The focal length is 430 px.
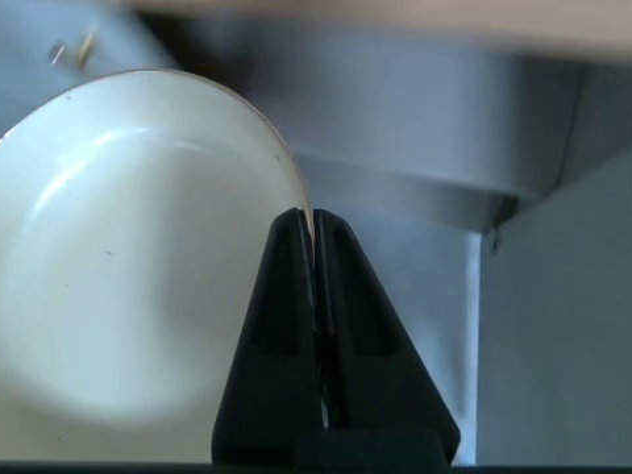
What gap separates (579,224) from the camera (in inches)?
15.35

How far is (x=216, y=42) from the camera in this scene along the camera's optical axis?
62.5 cm

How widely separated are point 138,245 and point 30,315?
0.167 ft

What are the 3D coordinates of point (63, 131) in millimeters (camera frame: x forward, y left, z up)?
(165, 102, 43)

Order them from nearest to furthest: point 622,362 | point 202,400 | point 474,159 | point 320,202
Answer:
point 202,400 → point 622,362 → point 474,159 → point 320,202

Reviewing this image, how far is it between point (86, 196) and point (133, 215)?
2.2 centimetres

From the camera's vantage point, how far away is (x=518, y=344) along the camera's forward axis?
0.530 meters

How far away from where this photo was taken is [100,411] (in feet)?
0.510

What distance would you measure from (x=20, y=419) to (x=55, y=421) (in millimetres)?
12

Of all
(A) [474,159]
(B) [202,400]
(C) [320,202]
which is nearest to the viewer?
(B) [202,400]

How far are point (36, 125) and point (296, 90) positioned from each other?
1.565 feet

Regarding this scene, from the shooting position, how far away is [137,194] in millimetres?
173

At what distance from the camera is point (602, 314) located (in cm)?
34.5

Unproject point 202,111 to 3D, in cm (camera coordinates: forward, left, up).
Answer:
(16.0, 4.3, 4.8)

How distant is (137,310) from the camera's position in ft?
0.554

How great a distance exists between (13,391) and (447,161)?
51.7 centimetres

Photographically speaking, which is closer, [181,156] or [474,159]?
[181,156]

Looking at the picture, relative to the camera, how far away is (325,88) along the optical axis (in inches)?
23.52

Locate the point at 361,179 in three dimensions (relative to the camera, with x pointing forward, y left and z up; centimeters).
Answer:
(84.3, -8.4, 11.1)

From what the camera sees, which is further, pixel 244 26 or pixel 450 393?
pixel 450 393

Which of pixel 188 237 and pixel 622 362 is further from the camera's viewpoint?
pixel 622 362

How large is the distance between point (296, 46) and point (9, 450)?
589 millimetres

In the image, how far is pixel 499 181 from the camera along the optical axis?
1.791 ft
